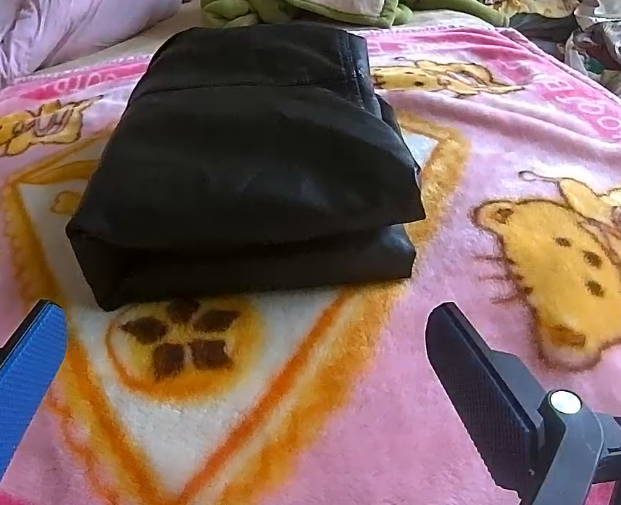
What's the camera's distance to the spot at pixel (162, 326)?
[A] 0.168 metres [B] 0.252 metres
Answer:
B
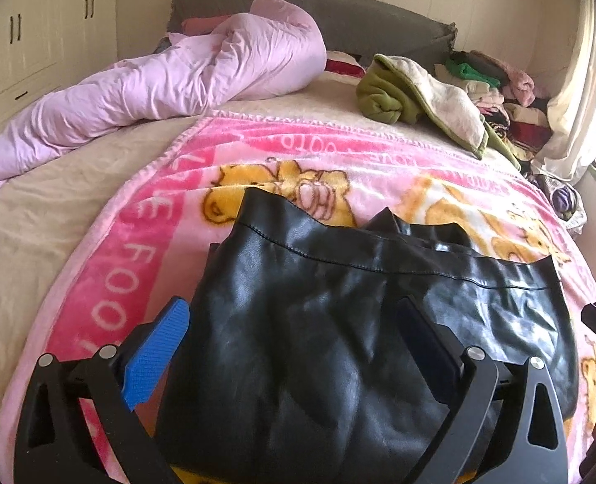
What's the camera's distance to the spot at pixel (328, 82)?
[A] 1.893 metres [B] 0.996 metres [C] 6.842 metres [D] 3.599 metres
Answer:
B
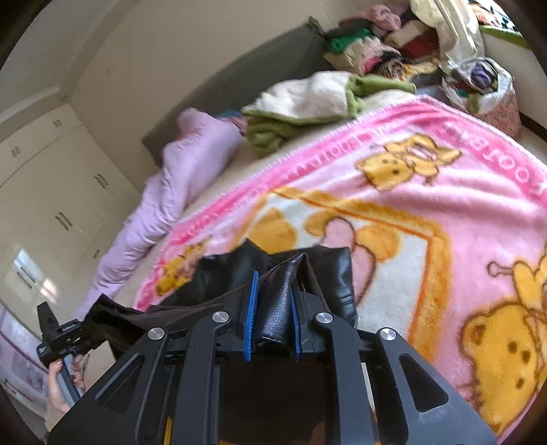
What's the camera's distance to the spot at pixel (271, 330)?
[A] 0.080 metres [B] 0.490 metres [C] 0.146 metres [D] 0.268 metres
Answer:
A
